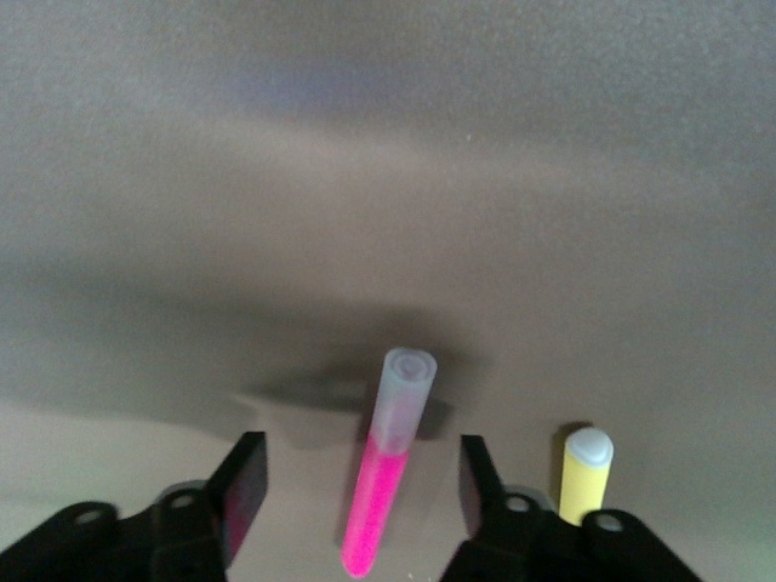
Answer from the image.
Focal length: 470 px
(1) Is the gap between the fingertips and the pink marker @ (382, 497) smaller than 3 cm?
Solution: yes
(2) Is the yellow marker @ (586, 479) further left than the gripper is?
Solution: no
